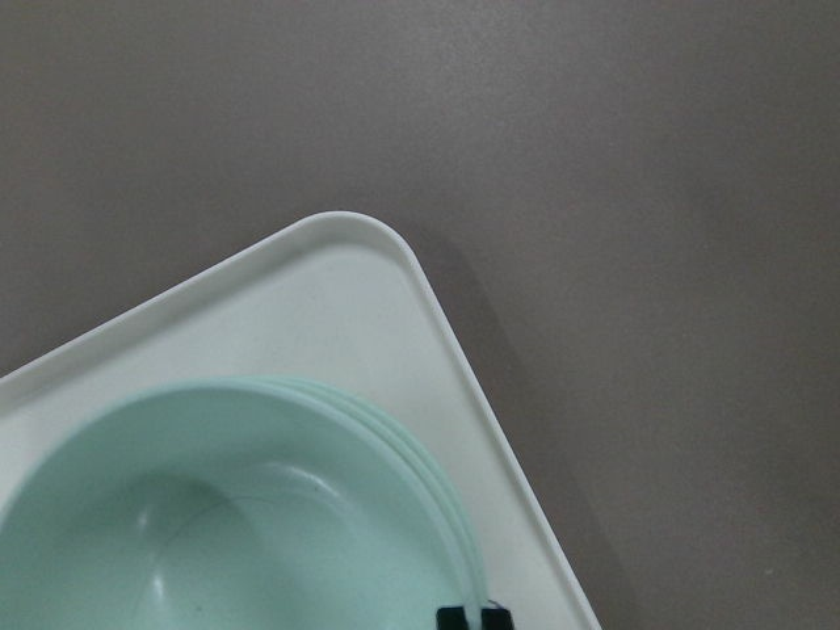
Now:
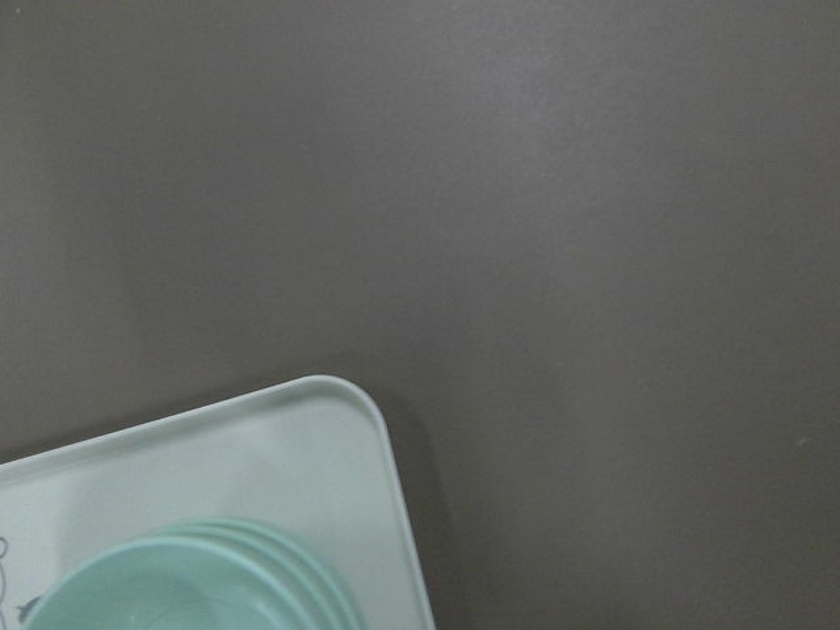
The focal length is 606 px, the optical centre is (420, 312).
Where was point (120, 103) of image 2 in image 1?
out of view
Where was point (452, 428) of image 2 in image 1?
[494, 249]
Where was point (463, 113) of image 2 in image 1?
out of view
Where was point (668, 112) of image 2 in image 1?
out of view
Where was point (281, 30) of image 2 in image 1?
out of view
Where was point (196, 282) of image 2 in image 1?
[145, 146]
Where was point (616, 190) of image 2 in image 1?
out of view
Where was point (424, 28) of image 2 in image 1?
out of view
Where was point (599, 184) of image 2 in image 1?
out of view
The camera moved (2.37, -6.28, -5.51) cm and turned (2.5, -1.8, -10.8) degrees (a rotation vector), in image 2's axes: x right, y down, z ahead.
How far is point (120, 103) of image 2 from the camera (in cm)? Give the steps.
Match in image 1: out of view, so can't triangulate
Estimated depth ~ 33.5 cm
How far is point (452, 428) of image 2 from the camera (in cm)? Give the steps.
Match in image 1: (494, 249)
Lens distortion: small
Without the rotation = (494, 249) rotated by (-2.5, 1.8, 10.8) degrees = (521, 292)
Shift in y = 292 - 428 = -136 px
Pixels from centre = 292 - 312 = -20 px
Depth = (focal length * move down - pixels from centre * move ahead) / shift = (606 * (-6.28) - (-20) * (-5.51)) / (-136) = (-3805.68 - 110.2) / (-136) = -3915.88 / (-136) = 28.8 cm
